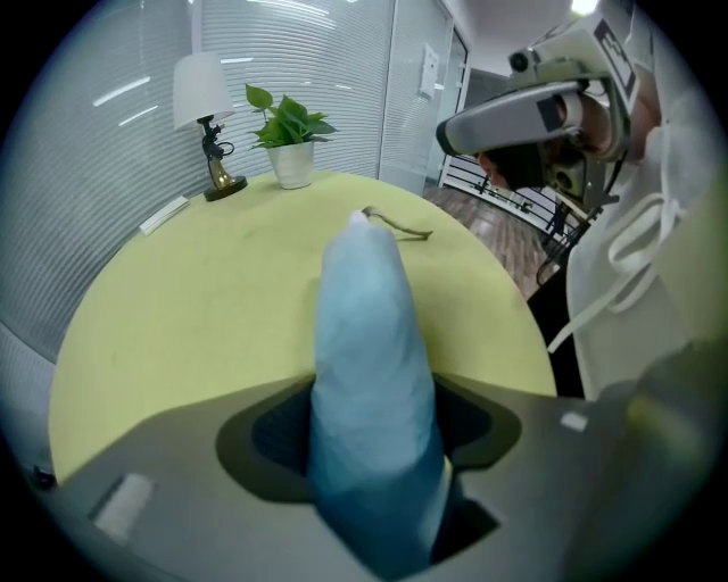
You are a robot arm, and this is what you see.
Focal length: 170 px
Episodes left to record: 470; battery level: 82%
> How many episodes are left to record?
470 episodes
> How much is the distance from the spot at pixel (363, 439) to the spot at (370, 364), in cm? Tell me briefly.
Roughly 4.8 centimetres.
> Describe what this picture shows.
A gripper with something blue between its jaws is over a round yellow-green table that has a lamp and a potted plant on it, with another device held up on the right.
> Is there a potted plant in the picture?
Yes, there is a leafy plant in a pot on the table.
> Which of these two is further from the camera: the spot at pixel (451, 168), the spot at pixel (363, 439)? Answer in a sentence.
The more distant is the spot at pixel (451, 168).
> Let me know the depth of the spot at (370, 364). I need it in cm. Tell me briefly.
9.2 centimetres.
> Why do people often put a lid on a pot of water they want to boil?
The lid keeps heat in, so the water boils sooner.
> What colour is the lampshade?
White
